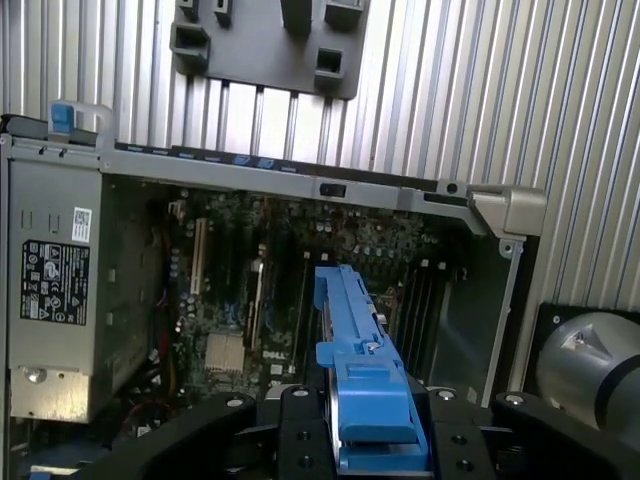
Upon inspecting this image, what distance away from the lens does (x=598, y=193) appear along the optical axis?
480 mm

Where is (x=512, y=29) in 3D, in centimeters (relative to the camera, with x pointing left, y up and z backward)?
(-22.3, 25.0, -45.2)

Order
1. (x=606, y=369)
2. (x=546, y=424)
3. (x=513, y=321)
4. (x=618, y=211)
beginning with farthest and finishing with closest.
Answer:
(x=618, y=211), (x=606, y=369), (x=513, y=321), (x=546, y=424)

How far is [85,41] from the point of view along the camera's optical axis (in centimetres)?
42.8

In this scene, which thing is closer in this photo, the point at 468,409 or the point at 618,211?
the point at 468,409

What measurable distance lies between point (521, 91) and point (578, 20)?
0.339ft

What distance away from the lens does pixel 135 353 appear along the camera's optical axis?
415 millimetres

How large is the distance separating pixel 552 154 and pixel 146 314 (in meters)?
0.504

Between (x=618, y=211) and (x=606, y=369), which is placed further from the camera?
(x=618, y=211)

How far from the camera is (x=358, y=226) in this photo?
45.6cm

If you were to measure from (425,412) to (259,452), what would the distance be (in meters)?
0.047

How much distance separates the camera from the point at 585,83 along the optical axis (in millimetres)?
464

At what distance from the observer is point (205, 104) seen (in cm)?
44.4

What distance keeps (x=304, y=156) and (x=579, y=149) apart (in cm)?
33.1

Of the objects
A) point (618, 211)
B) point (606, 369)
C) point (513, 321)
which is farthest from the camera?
point (618, 211)

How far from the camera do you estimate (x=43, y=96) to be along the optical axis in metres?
0.433

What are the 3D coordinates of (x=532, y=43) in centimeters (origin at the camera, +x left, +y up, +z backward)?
(-24.7, 23.5, -45.5)

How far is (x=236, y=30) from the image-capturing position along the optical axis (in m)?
0.431

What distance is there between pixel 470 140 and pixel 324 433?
44.3 centimetres

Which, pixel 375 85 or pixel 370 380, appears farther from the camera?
pixel 375 85

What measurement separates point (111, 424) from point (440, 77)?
20.64 inches

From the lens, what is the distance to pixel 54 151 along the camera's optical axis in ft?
0.940

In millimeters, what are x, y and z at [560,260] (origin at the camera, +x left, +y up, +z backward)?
(-301, -19, -491)
